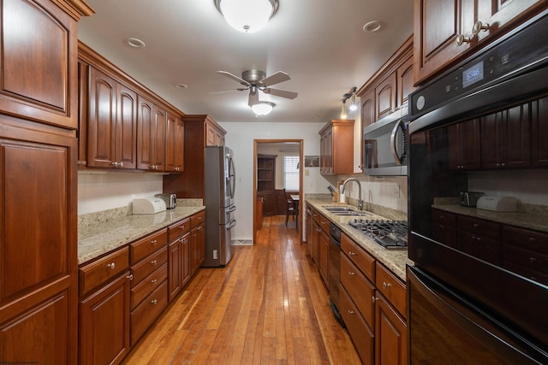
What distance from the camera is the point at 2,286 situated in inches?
36.3

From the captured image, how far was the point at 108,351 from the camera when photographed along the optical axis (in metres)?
1.53

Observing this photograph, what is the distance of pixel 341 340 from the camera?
2.00m

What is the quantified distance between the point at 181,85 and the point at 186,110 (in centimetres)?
119

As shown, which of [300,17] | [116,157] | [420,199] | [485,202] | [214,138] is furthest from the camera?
[214,138]

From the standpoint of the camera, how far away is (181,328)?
7.08 feet

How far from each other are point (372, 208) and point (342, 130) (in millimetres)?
1328

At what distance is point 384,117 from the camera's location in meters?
1.96

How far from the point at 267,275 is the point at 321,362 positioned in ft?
5.34

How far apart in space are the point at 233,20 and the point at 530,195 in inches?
63.4

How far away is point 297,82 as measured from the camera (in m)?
2.82

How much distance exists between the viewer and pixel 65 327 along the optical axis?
120cm

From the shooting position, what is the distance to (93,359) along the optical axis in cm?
139

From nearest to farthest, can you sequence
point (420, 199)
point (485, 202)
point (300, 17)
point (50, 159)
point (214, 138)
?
1. point (485, 202)
2. point (420, 199)
3. point (50, 159)
4. point (300, 17)
5. point (214, 138)

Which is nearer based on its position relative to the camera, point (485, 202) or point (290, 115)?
point (485, 202)

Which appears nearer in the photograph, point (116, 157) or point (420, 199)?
point (420, 199)

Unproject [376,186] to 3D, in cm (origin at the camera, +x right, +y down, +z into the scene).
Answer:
(125, 5, 301)

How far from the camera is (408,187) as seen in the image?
0.96 m

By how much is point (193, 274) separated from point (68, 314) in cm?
213

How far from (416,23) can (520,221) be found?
0.88 m

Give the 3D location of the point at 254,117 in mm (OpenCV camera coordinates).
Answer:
(-351, -1187, 4488)

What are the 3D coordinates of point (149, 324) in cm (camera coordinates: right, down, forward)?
(-104, 118, 205)
